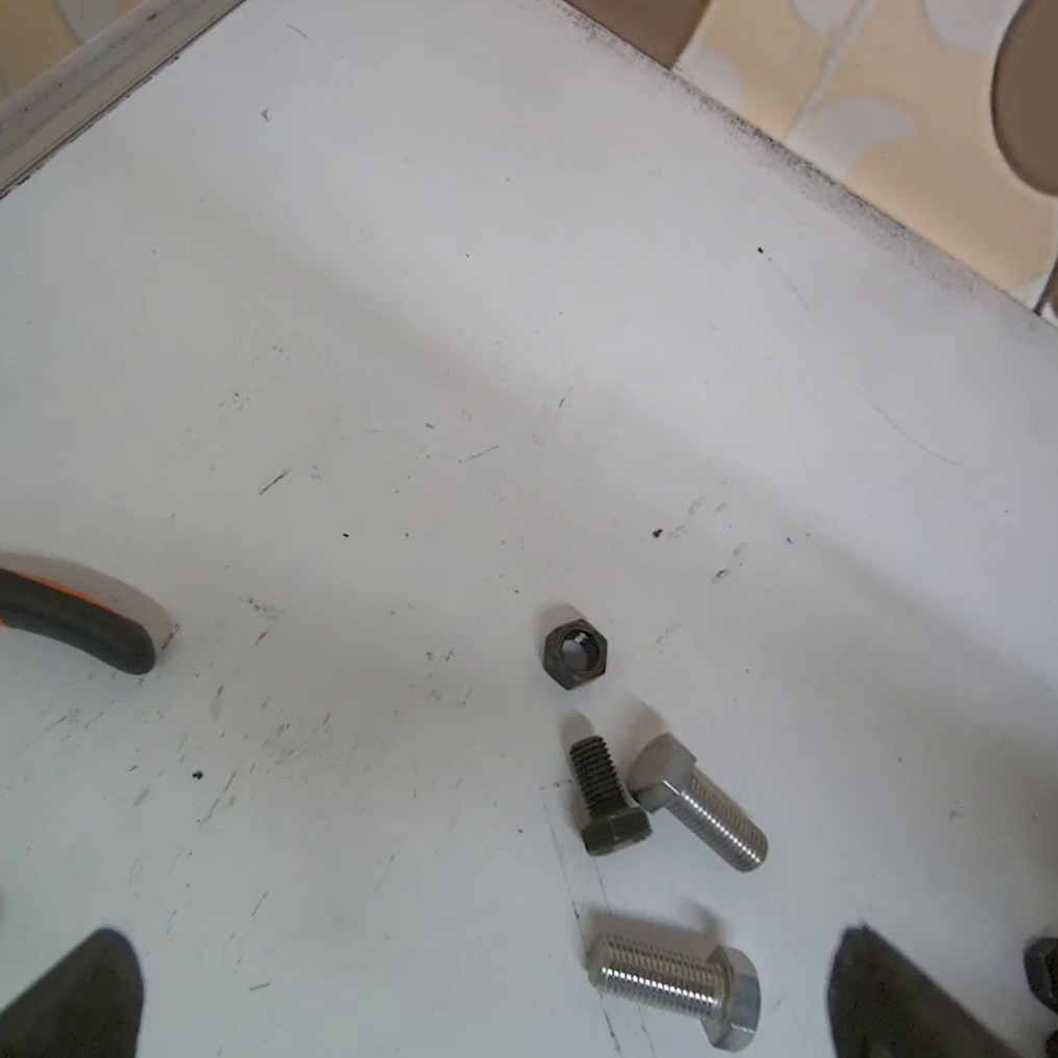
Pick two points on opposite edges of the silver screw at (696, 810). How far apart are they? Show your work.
Real size ≈ 5.3 cm
Edges: (640, 754), (753, 867)
Apparent size = sqrt((753 - 640)^2 + (867 - 754)^2) = 160 px
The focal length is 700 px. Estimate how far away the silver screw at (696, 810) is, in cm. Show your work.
Distance = focal length * real size / apparent size = 700 * 5.3 / 160 = 23.2 cm
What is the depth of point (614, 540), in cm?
28.3
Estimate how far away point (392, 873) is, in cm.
21.8
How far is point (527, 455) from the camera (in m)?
0.287
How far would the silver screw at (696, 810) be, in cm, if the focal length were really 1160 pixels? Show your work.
Distance = focal length * real size / apparent size = 1160 * 5.3 / 160 = 38.4 cm
